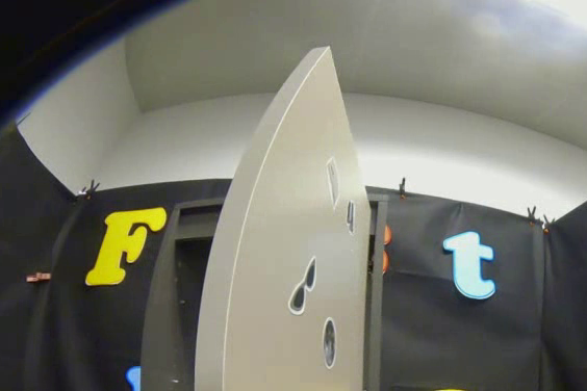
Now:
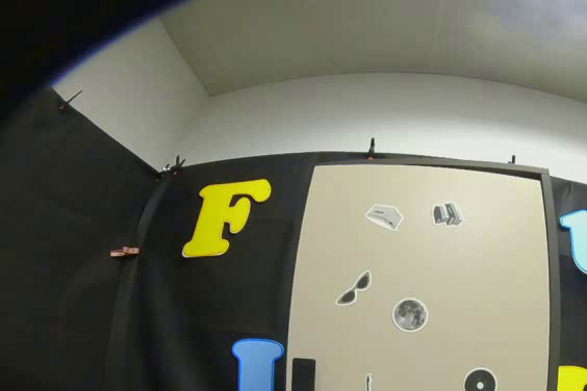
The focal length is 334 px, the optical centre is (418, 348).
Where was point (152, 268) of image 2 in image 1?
[61, 294]
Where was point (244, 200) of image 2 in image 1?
[141, 229]
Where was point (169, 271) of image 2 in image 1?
[75, 298]
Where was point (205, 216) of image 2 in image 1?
[107, 245]
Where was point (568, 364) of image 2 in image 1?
[446, 388]
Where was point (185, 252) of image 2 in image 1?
[88, 280]
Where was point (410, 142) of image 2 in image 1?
hidden
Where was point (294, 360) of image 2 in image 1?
moved
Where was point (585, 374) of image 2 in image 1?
out of view
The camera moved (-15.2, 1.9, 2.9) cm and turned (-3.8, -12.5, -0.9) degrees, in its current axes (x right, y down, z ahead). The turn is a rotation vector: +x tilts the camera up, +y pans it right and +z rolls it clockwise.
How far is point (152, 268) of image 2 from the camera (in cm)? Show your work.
Match in image 1: (61, 294)
Lens distortion: too large to triangulate
Estimated depth ≈ 69.0 cm
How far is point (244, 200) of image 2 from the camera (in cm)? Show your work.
Match in image 1: (141, 229)
Lens distortion: too large to triangulate
Estimated depth ≈ 78.4 cm
